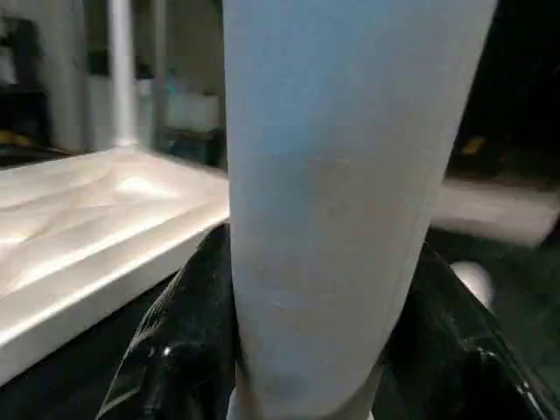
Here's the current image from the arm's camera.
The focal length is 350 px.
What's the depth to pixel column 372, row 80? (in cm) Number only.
4.6
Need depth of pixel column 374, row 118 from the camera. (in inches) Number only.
1.9
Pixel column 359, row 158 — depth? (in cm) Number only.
5.0
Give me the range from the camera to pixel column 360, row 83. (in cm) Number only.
4.6
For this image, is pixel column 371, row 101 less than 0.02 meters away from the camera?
Nope
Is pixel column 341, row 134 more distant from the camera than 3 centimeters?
Yep
